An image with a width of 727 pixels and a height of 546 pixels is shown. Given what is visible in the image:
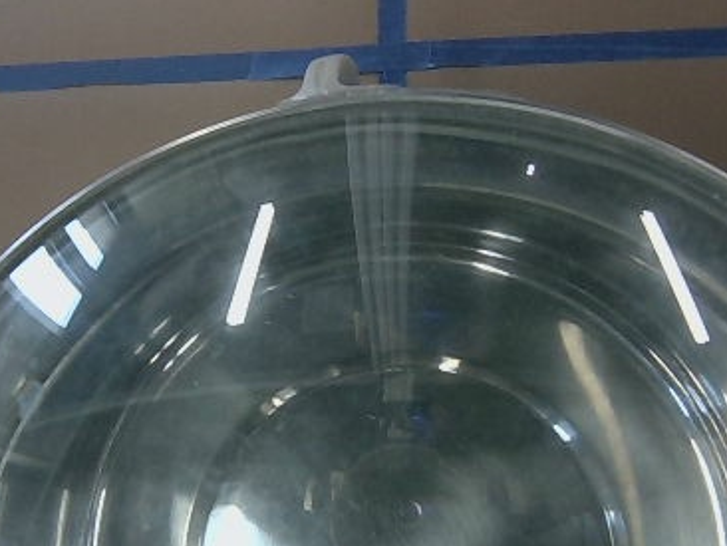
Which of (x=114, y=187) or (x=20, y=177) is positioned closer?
(x=114, y=187)

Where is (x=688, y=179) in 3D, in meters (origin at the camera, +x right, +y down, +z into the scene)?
(0.065, -0.019, 0.188)

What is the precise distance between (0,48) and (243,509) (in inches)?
7.71

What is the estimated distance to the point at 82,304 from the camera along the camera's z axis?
0.214 m

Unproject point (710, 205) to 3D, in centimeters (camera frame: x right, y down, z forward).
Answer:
(7.0, -1.4, 18.9)

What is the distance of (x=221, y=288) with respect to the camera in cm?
23.3

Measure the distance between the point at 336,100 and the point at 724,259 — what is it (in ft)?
0.287

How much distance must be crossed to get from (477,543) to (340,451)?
47 millimetres

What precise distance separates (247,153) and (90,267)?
45 millimetres

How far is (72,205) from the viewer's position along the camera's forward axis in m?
0.197

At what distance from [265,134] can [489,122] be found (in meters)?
0.047

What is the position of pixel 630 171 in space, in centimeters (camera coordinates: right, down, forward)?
(5.5, -2.1, 19.2)

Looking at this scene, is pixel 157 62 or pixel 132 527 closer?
pixel 132 527

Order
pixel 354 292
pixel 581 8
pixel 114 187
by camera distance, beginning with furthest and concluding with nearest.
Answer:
1. pixel 581 8
2. pixel 354 292
3. pixel 114 187

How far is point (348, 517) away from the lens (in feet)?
0.848

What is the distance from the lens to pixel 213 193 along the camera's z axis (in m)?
0.209

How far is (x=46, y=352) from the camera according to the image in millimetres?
214

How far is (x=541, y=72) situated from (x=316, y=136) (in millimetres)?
149

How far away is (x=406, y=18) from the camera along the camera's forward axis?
1.081 ft

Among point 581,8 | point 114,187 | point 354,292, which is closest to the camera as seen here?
point 114,187

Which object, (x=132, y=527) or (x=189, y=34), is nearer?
(x=132, y=527)

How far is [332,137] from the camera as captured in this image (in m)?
0.201

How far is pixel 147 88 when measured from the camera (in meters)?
0.333
